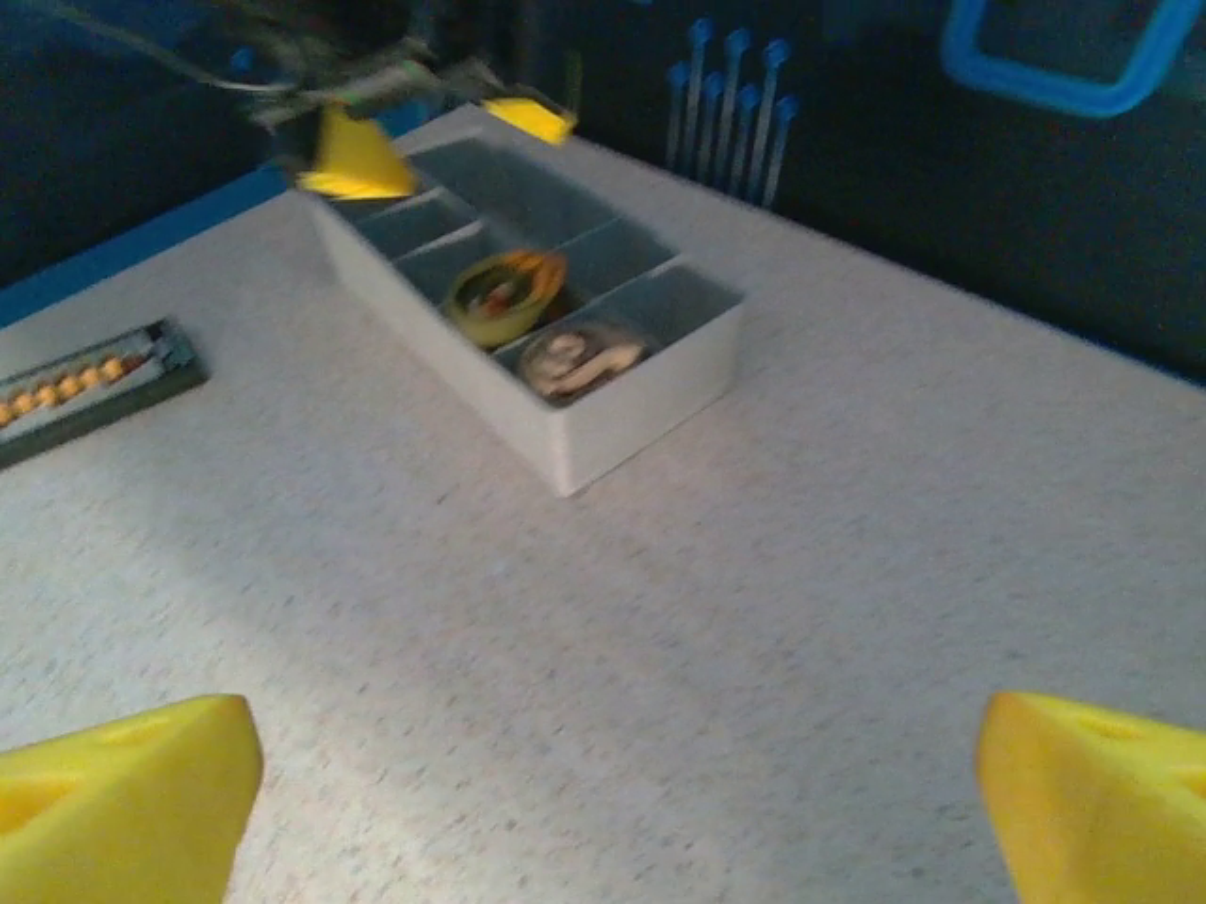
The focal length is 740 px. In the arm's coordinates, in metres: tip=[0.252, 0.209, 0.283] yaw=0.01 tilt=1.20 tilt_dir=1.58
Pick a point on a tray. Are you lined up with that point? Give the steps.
Tray: pixel (622, 424)
Spot straight below the gripper: below the image
Offset right in the image ≈ 0.008 m
Offset up in the image ≈ 0.278 m
Image right, in the arm's axes = (cos(yaw), sin(yaw)) = (cos(0.01), sin(0.01)) = (1.000, 0.010)
Image up, in the arm's axes = (-sin(yaw), cos(yaw)) = (-0.010, 1.000)
Move = offset right * image right + offset up * image up = 0.008 * (1.000, 0.010) + 0.278 * (-0.010, 1.000) = (0.005, 0.278) m
Goal = tip + move = (0.252, 0.209) + (0.005, 0.278) = (0.257, 0.487) m
Length of the move = sqrt(0.005^2 + 0.278^2) = 0.278 m
Lined up (within 0.02 m)? 0.278 >= 0.02, so no
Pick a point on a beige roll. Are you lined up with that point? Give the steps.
Beige roll: pixel (581, 358)
Spot straight below the gripper: below the image
Offset right in the image ≈ -0.016 m
Offset up in the image ≈ 0.282 m
Image right, in the arm's axes = (cos(yaw), sin(yaw)) = (cos(0.01), sin(0.01)) = (1.000, 0.010)
Image up, in the arm's axes = (-sin(yaw), cos(yaw)) = (-0.010, 1.000)
Move = offset right * image right + offset up * image up = -0.016 * (1.000, 0.010) + 0.282 * (-0.010, 1.000) = (-0.019, 0.282) m
Goal = tip + move = (0.252, 0.209) + (-0.019, 0.282) = (0.233, 0.491) m
Length of the move = sqrt((-0.019)^2 + 0.282^2) = 0.283 m
Lined up (within 0.02 m)? 0.283 >= 0.02, so no
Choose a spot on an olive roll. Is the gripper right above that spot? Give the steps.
Olive roll: pixel (500, 292)
Spot straight below the gripper: below the image
Offset right in the image ≈ -0.066 m
Offset up in the image ≈ 0.338 m
Image right, in the arm's axes = (cos(yaw), sin(yaw)) = (cos(0.01), sin(0.01)) = (1.000, 0.010)
Image up, in the arm's axes = (-sin(yaw), cos(yaw)) = (-0.010, 1.000)
Move = offset right * image right + offset up * image up = -0.066 * (1.000, 0.010) + 0.338 * (-0.010, 1.000) = (-0.069, 0.337) m
Goal = tip + move = (0.252, 0.209) + (-0.069, 0.337) = (0.183, 0.546) m
Length of the move = sqrt((-0.069)^2 + 0.337^2) = 0.344 m
Lined up (within 0.02 m)? 0.344 >= 0.02, so no
